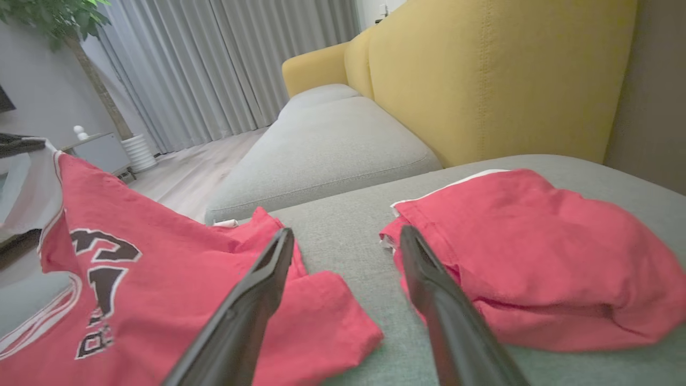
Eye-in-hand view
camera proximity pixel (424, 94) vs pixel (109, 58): pixel (424, 94)
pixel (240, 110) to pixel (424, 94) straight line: 127.0 inches
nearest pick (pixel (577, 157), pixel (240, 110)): pixel (577, 157)
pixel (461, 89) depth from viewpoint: 20.0 inches
